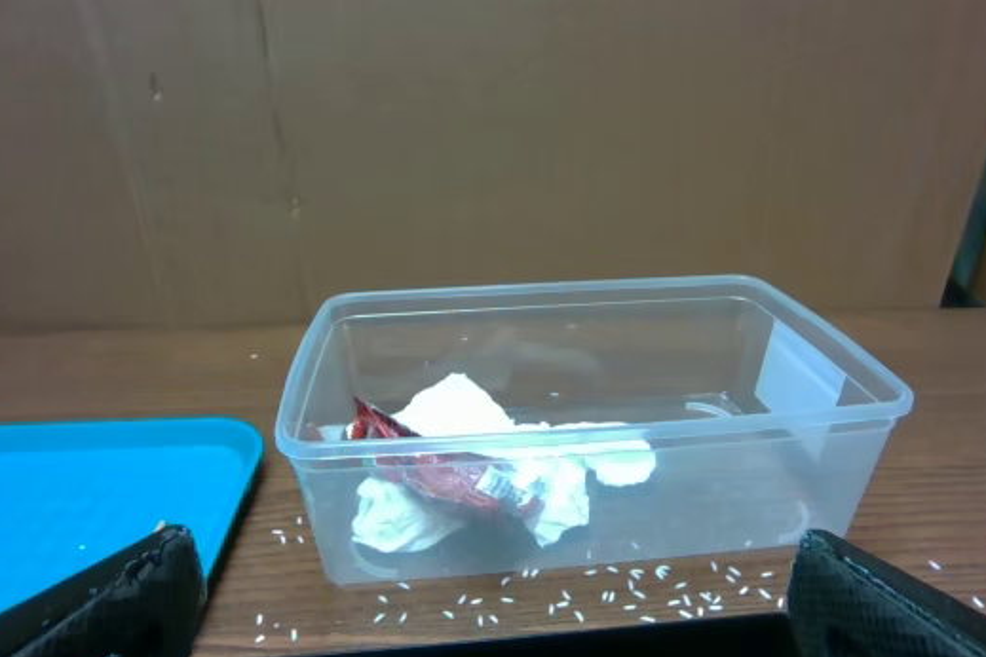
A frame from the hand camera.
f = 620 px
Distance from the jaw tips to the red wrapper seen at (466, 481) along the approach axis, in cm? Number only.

16.8

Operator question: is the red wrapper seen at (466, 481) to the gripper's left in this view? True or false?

true

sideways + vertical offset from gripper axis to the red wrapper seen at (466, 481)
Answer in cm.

left: 1.3 and down: 11.5

